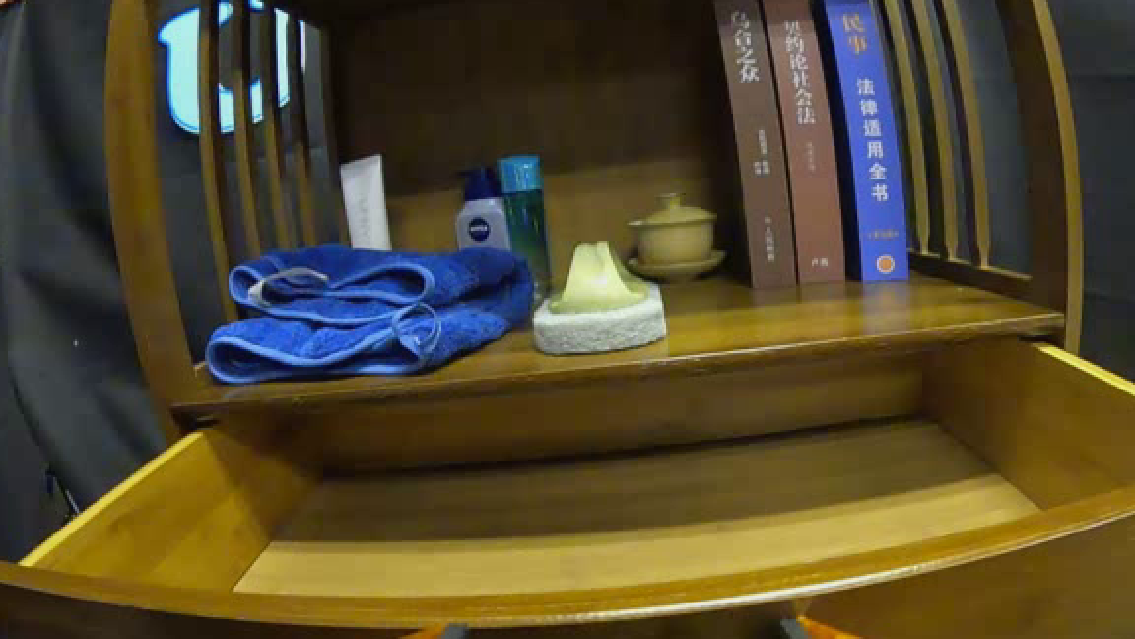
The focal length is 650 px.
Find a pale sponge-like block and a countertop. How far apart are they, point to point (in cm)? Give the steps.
Pale sponge-like block: pixel (598, 308), depth ~ 33.4 cm
Countertop: pixel (842, 320), depth ~ 34.2 cm
Difference across the image ~ 13.5 cm
Depth difference = 34.2 - 33.4 = 0.8 cm
Total distance = sqrt(difference across the image**2 + depth difference**2) = sqrt(13.5**2 + 0.8**2) = 13.5 cm
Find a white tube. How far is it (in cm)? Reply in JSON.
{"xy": [365, 202], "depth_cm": 53.7}
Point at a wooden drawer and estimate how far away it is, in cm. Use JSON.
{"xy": [645, 511], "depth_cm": 37.2}
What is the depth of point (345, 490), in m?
0.430
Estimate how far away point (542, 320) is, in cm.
34.0
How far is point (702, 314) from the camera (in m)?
0.403
